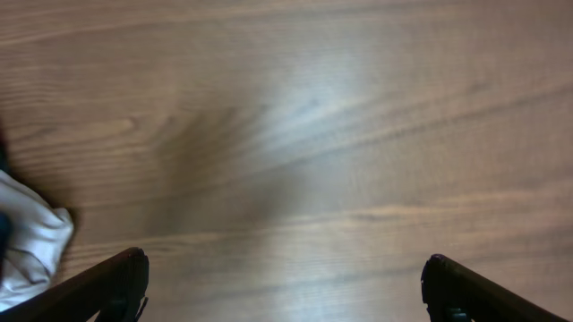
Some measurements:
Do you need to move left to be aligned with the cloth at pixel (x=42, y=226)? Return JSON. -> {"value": true}
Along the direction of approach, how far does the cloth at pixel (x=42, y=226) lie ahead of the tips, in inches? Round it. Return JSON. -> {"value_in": 5}
